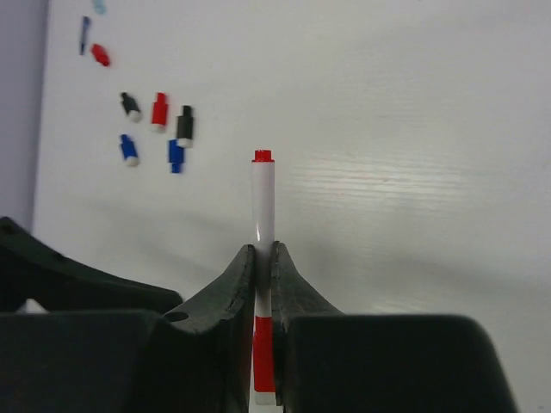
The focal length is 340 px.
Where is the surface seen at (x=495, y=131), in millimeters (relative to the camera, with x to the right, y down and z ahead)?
(126, -45, 194)

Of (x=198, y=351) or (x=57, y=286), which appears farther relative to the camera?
(x=57, y=286)

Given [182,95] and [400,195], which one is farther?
[182,95]

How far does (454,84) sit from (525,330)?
0.147 metres

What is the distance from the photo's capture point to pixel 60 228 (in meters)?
0.494

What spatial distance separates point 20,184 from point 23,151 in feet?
0.180

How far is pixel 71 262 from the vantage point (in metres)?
0.207

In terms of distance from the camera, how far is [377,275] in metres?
0.231

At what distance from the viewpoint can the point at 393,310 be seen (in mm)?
224

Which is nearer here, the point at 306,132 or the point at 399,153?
the point at 399,153

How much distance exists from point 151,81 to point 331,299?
0.306 m

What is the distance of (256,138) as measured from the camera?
0.292 meters

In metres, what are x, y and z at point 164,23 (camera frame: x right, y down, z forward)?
(-0.123, -0.203, 0.369)

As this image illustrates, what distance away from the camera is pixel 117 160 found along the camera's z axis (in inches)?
16.28

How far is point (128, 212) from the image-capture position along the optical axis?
0.396 metres

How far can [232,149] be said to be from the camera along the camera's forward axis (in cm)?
30.8

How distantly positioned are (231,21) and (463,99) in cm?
21.8

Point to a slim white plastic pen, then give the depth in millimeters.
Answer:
(263, 207), 140 millimeters
